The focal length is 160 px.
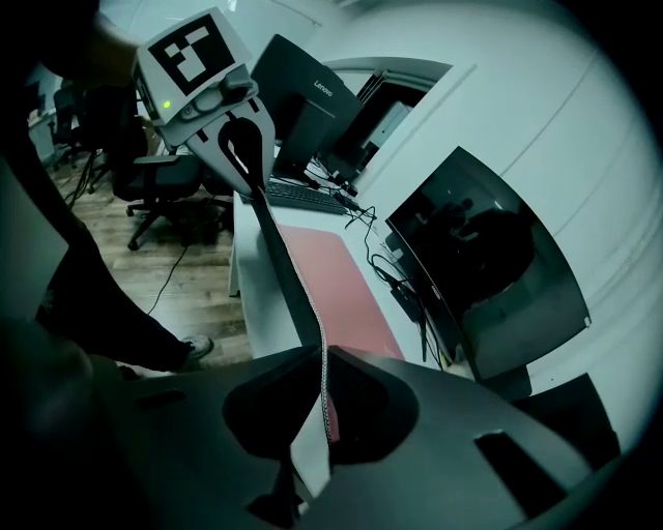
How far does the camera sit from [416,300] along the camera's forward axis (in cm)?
49.9

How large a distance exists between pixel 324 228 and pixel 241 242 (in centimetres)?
26.8

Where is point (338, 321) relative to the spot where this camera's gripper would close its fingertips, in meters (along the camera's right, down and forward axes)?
(0.024, 0.056, 0.200)

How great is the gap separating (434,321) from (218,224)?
1591mm

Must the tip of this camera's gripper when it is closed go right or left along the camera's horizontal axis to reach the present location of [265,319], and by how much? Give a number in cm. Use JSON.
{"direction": "left", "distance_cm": 9.4}

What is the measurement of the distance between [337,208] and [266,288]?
0.44 meters

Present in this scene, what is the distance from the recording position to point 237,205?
1.114 feet

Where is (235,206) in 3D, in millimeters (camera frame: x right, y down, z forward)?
(-231, -151, 335)

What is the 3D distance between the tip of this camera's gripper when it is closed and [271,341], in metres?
0.15

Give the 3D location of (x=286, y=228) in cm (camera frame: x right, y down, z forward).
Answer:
(-11.0, -10.1, 38.2)

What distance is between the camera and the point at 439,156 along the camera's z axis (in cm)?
53.3

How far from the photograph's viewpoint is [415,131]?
587 mm

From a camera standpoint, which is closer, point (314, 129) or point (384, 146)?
point (314, 129)

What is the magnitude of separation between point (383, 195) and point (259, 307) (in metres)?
0.81

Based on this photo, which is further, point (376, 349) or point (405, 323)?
point (405, 323)

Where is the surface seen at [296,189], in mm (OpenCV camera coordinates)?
(-113, -269, 499)

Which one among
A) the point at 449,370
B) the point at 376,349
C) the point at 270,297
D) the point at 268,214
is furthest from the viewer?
the point at 449,370

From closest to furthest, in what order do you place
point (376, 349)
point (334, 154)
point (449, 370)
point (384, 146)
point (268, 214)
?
point (268, 214) → point (376, 349) → point (449, 370) → point (384, 146) → point (334, 154)

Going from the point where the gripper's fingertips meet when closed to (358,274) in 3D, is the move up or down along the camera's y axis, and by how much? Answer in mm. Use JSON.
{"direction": "up", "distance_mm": 33}

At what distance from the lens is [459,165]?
13.29 inches

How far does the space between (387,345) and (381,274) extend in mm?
238

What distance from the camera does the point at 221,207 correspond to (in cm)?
124.3

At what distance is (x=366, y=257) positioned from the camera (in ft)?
1.72

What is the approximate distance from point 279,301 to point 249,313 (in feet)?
0.18

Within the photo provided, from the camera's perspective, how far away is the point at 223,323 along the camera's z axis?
0.79 metres

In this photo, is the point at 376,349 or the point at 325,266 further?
the point at 325,266

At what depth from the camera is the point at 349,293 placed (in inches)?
14.69
